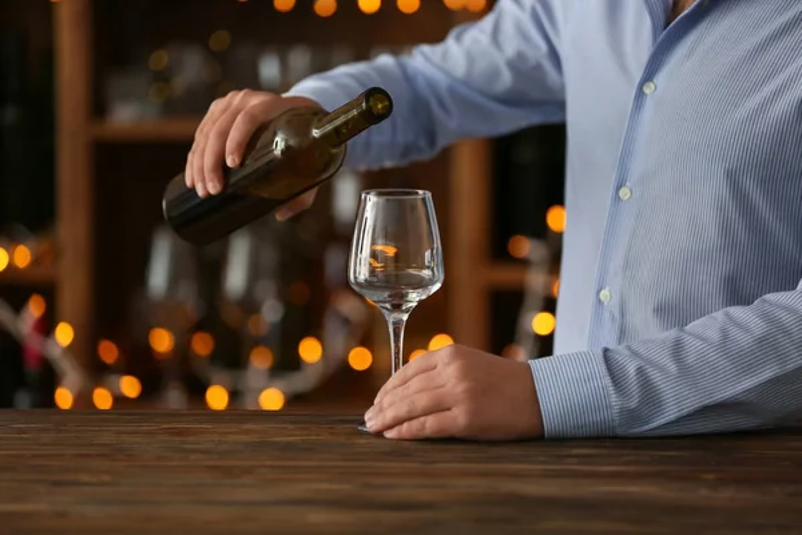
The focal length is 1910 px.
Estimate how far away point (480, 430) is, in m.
1.764
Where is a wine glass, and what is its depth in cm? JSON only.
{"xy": [396, 256], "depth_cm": 183.1}
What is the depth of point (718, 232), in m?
2.076
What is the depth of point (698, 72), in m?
2.110
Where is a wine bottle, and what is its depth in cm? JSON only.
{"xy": [274, 167], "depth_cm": 202.8}
